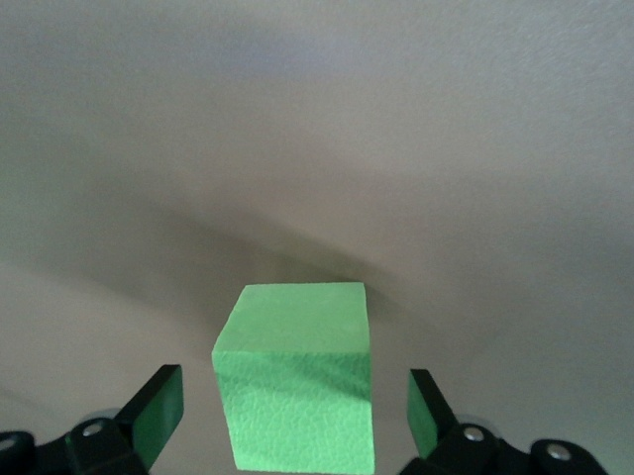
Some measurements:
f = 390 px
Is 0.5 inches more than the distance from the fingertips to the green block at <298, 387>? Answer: No.
